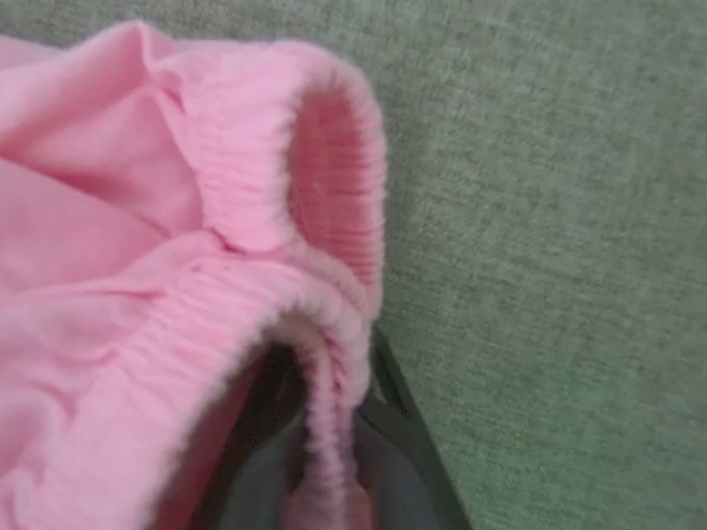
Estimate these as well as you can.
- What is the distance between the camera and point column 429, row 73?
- approx. 9.3 centimetres
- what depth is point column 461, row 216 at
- approx. 9.4 centimetres
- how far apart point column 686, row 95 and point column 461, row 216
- approx. 4.5 centimetres
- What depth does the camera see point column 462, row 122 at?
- approx. 9.3 centimetres
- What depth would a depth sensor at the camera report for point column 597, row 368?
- approx. 9.6 centimetres
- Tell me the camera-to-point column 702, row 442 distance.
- approx. 9.7 centimetres
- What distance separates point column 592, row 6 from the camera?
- approx. 9.3 centimetres
